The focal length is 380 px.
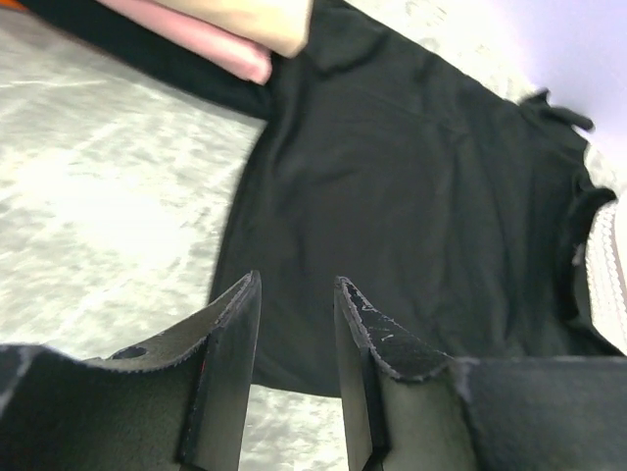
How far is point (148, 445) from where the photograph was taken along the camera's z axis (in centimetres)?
5.8

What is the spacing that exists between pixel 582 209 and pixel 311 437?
54.9 cm

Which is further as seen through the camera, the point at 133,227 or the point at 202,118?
the point at 202,118

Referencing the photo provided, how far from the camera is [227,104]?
0.357m

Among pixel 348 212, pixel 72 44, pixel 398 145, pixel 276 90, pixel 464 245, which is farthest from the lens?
pixel 464 245

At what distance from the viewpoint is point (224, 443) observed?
93mm

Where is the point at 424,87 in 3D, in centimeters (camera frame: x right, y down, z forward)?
(14.6, -19.4, 49.4)

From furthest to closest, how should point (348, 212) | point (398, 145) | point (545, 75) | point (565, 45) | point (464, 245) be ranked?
point (545, 75), point (565, 45), point (464, 245), point (398, 145), point (348, 212)

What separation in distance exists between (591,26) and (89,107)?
1.989 feet

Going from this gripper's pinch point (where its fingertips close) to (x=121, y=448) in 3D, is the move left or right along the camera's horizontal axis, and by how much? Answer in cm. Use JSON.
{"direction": "left", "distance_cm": 2.0}

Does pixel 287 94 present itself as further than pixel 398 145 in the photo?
No

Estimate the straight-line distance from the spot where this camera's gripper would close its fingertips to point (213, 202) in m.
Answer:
0.234

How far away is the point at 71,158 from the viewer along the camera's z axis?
12.32 inches

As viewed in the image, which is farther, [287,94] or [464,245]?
[464,245]

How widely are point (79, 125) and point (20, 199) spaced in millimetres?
76

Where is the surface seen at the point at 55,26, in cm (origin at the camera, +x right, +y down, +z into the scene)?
(-21.4, -17.6, 31.7)

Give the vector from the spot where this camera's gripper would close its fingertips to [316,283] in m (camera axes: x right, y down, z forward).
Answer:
(0.011, 0.029, 0.250)

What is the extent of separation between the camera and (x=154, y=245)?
335 mm

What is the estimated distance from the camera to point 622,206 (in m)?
0.523

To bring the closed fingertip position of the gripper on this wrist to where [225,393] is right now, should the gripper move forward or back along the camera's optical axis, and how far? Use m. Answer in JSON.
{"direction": "back", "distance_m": 0.056}

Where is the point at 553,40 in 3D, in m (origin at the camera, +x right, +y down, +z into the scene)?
(0.339, -0.277, 0.533)

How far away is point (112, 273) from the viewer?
1.043 ft

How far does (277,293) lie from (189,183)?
0.134m

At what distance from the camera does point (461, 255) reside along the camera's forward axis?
1.619ft

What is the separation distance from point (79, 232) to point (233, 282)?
0.135m

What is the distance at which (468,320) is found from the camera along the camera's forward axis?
0.487 metres

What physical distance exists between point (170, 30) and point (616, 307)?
0.647m
